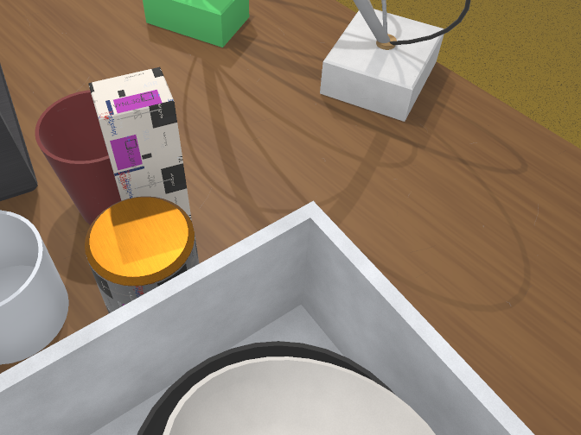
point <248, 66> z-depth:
69.2 cm.
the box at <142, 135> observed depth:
41.1 cm.
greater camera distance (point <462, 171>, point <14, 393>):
Point <462, 171>.
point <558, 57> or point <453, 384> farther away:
Point <558, 57>.
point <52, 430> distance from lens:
39.8 cm.
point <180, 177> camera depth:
45.6 cm.
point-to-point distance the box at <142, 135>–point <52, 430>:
20.2 cm.
